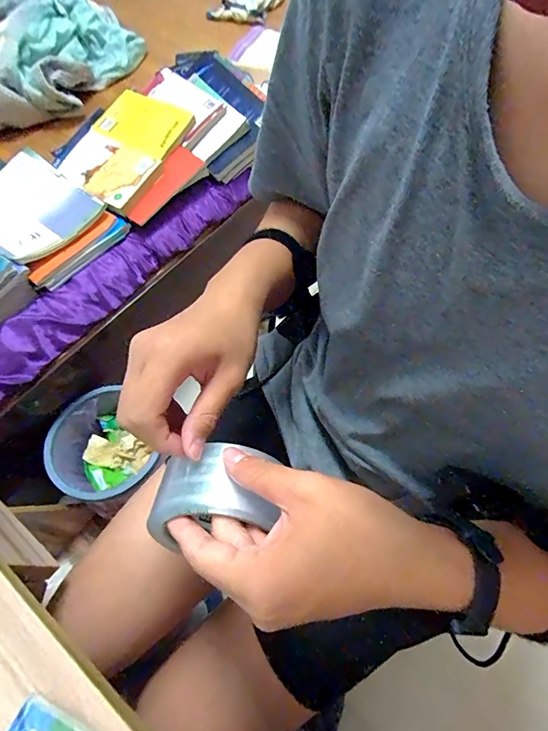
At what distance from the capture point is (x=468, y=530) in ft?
0.677

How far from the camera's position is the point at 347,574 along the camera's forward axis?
7.37 inches

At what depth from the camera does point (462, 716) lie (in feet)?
2.679

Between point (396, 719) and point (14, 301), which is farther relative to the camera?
point (396, 719)

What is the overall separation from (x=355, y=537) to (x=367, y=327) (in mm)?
162

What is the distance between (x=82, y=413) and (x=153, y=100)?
0.761 m

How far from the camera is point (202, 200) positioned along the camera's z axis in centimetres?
88.5

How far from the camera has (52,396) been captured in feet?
2.585

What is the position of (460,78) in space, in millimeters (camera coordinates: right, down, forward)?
(91, -140, 183)

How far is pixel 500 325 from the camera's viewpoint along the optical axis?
0.712 ft

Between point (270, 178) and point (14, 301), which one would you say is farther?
point (14, 301)

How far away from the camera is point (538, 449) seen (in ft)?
0.774

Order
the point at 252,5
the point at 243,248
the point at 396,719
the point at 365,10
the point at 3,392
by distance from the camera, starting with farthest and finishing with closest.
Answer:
1. the point at 252,5
2. the point at 396,719
3. the point at 3,392
4. the point at 243,248
5. the point at 365,10

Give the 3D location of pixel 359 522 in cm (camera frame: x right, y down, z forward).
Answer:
(4.5, 8.3, 19.8)

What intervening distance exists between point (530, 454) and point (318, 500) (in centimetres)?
14.9

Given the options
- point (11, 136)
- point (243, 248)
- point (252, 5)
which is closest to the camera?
point (243, 248)

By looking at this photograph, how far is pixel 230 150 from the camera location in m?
0.897

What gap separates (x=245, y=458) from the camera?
0.237 m

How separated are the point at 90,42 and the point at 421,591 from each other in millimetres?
1547

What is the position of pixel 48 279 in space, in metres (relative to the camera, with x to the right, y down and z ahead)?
(-0.447, -0.169, 0.742)

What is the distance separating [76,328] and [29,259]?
0.151 metres

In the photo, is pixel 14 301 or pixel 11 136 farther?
pixel 11 136

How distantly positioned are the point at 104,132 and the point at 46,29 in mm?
488
